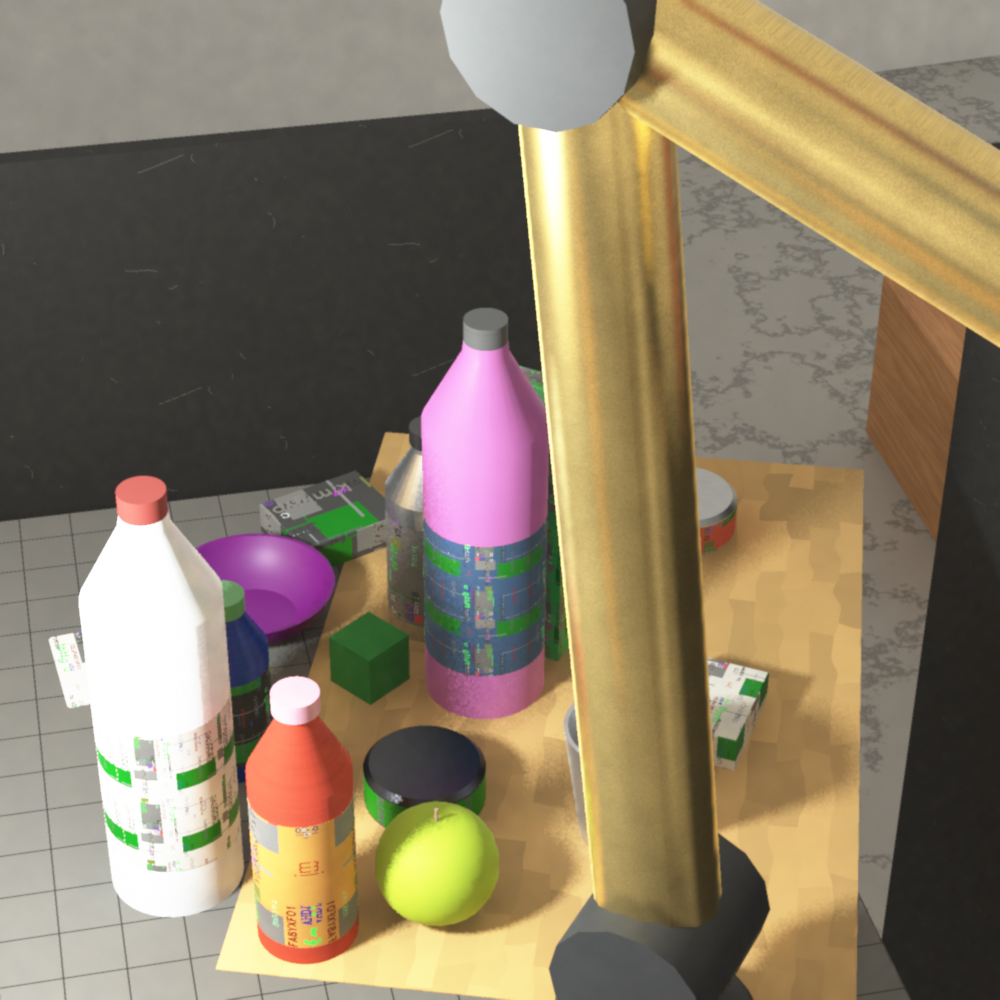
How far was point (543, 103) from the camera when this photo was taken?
107.5 cm

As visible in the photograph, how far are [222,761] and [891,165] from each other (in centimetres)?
66.6

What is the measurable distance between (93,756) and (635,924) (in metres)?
0.503

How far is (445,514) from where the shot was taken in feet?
5.344

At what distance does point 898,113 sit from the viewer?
1.044 m

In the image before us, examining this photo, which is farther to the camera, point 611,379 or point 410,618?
point 410,618

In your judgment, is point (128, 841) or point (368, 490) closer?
point (128, 841)

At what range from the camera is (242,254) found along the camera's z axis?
2058 millimetres

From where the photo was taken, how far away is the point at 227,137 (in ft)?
6.572

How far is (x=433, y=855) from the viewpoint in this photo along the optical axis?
1506mm

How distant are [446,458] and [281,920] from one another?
0.328 meters

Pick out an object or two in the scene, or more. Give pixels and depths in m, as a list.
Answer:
- cube (369, 658): 1.712 m

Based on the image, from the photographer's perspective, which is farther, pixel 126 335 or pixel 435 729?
pixel 126 335

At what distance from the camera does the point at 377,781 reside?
5.293 ft

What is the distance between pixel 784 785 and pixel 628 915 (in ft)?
1.112

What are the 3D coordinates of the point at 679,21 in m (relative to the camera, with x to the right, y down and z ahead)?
(0.080, -0.213, 1.052)

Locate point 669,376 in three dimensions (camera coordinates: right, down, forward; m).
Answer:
(0.084, -0.061, 1.173)

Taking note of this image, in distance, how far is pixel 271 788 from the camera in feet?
4.738
